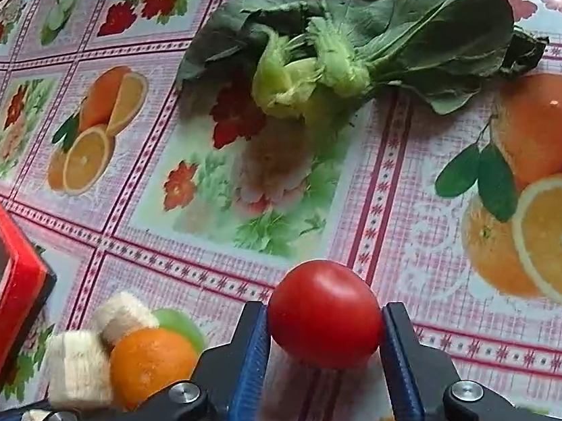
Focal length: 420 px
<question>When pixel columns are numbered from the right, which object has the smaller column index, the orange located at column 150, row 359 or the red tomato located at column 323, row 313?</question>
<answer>The red tomato.</answer>
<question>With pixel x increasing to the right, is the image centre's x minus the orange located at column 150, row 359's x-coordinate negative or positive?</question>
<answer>Positive.</answer>
